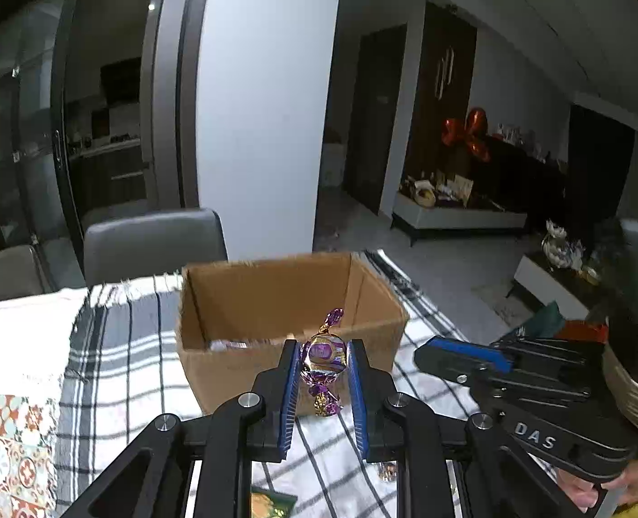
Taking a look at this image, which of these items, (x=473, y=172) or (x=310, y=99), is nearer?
(x=310, y=99)

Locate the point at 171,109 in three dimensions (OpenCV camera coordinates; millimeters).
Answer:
(-675, -701, 1017)

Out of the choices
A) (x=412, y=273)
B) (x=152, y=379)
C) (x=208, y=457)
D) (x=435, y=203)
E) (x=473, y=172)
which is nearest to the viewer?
(x=208, y=457)

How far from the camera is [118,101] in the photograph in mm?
2284

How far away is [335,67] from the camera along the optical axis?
285.4 cm

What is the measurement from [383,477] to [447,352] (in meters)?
0.219

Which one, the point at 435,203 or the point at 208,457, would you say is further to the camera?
the point at 435,203

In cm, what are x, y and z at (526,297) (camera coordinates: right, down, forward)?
(165.2, 28.1, 175.1)

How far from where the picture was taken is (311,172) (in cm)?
133.6

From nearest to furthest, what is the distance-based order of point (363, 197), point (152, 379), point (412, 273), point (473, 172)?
point (152, 379), point (412, 273), point (473, 172), point (363, 197)

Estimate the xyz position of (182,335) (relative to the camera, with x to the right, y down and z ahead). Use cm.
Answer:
(-12.7, 7.0, 22.9)

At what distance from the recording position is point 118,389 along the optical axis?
29.6 centimetres

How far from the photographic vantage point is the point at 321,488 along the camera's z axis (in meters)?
0.233

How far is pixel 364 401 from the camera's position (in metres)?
0.077

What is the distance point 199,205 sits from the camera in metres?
1.225

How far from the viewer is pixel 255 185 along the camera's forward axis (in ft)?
4.177

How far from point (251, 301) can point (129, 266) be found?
0.385m

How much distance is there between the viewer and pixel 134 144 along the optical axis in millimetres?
2362

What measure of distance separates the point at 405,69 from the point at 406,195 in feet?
4.073

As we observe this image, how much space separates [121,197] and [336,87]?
2876mm

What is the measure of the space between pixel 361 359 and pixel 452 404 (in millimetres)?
344

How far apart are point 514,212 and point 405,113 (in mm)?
1743

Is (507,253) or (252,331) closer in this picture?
(252,331)
